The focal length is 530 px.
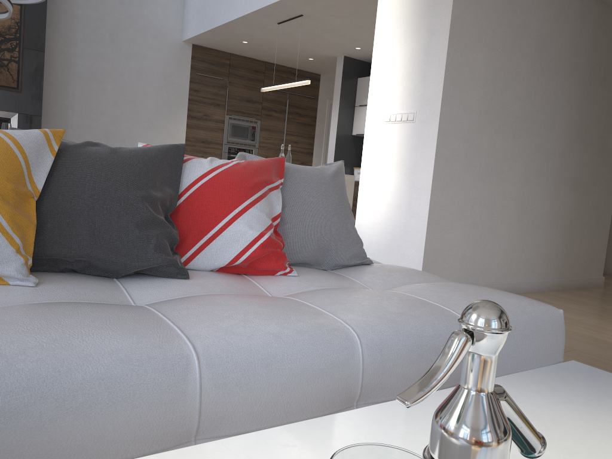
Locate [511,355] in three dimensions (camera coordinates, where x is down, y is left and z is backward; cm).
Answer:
(38, -62, -159)

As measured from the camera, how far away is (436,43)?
11.8 ft

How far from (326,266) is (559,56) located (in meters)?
3.32

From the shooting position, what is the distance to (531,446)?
0.25 metres

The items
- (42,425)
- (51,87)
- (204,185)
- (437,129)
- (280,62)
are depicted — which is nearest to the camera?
(42,425)

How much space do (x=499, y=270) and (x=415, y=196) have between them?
103 cm

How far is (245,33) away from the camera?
6.63 metres

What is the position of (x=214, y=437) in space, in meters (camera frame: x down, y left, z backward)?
(0.41, 0.18, -1.05)

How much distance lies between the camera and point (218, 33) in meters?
6.73

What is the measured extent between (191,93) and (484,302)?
7.73m

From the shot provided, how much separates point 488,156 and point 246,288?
2.87 meters

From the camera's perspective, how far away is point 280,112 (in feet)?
27.5

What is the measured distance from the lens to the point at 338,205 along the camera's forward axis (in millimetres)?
2053

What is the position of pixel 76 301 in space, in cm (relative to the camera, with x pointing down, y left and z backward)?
(17, 55, -126)

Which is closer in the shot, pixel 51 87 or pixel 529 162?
pixel 529 162

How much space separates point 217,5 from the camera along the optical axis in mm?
6438

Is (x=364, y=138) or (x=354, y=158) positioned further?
(x=354, y=158)

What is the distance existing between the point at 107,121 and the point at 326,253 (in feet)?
19.0

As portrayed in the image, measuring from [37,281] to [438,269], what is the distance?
115 inches

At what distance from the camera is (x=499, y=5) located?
375cm

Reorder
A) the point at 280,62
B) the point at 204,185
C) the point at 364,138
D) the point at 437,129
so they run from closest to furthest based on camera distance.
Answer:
1. the point at 204,185
2. the point at 437,129
3. the point at 364,138
4. the point at 280,62

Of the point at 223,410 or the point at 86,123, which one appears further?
the point at 86,123

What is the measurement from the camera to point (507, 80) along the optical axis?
3.91 m
